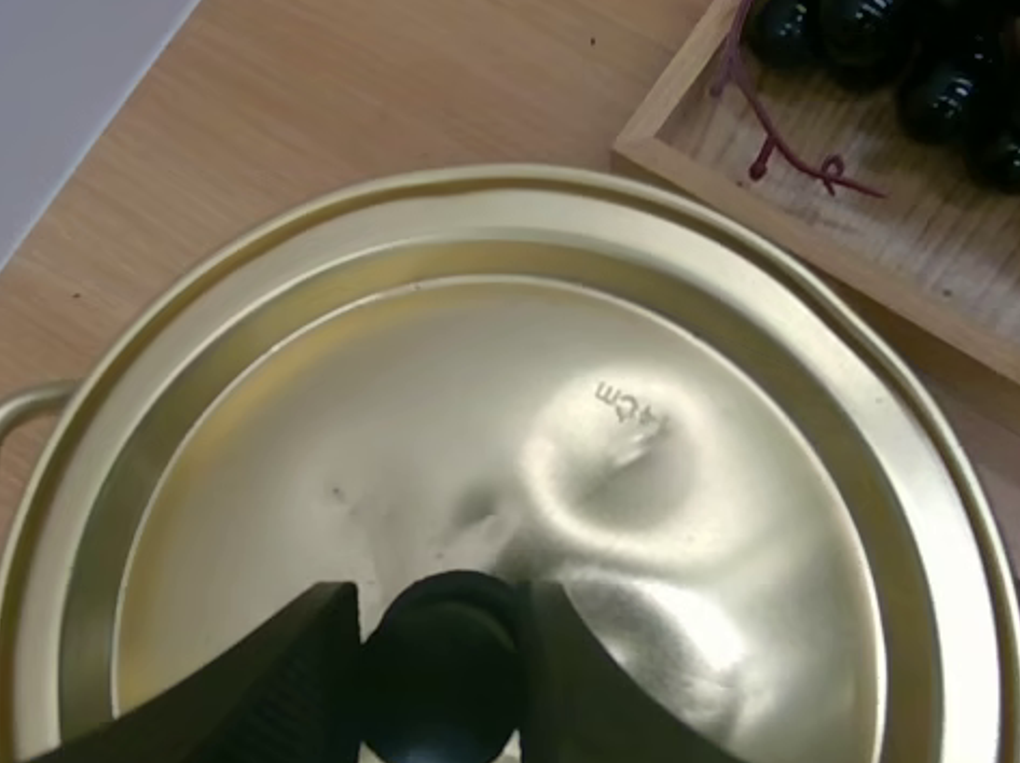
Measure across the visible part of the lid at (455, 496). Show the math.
Actual span: about 15.7 cm
Endpoints: (59, 429), (1012, 590)
Span in pixels = sqrt((1012 - 59)^2 + (590 - 429)^2) = 967 px
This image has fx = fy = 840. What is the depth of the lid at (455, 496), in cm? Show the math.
Distance from the camera = focal length * actual span / span in pixels = 840 * 15.7 / 967 = 13.6 cm
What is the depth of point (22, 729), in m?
0.14
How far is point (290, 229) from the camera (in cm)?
14.7
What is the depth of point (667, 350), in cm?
14.2
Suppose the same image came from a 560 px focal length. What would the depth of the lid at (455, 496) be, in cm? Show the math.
Distance from the camera = focal length * actual span / span in pixels = 560 * 15.7 / 967 = 9.1 cm
